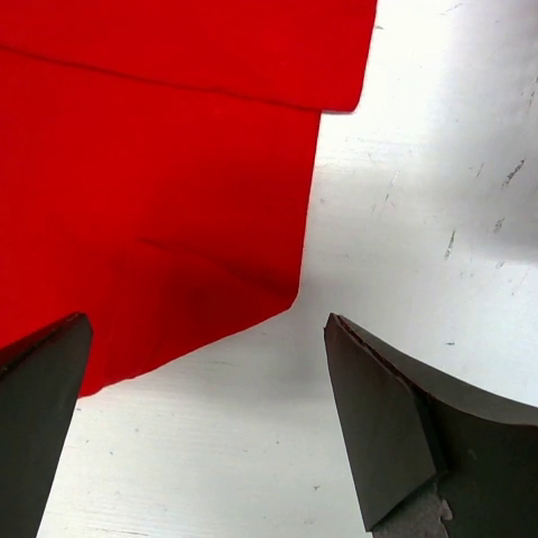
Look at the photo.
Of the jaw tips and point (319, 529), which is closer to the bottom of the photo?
point (319, 529)
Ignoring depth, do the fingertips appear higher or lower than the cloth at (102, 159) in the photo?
lower
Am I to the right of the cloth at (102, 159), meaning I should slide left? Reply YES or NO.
YES
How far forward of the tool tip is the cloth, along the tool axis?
~9.9 cm
